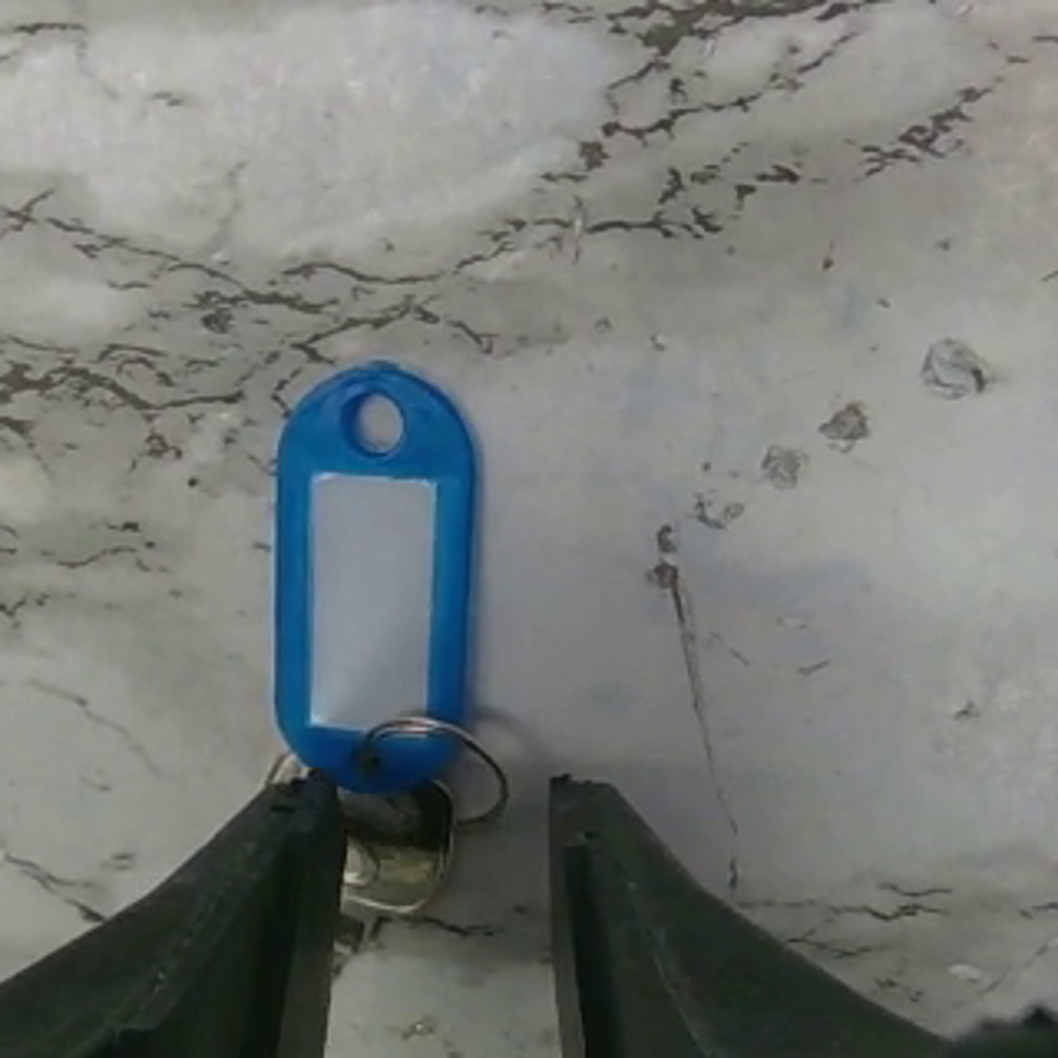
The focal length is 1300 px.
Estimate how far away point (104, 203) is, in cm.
14.3
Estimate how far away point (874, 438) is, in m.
0.133
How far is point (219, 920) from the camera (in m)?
0.099
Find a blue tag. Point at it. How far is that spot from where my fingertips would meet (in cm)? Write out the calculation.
Where the fingertips would meet: pixel (438, 814), depth ~ 14.9 cm
Blue tag: pixel (381, 471), depth ~ 14.3 cm
Ahead = object depth - fingertip depth = 14.3 - 14.9 = -0.6 cm
Right of the fingertips ~ -0.6 cm
Down from the fingertips ~ -3.9 cm
Total distance = sqrt(ahead**2 + right**2 + down**2) = sqrt((-0.6)**2 + (-0.6)**2 + (-3.9)**2) = 4.0 cm
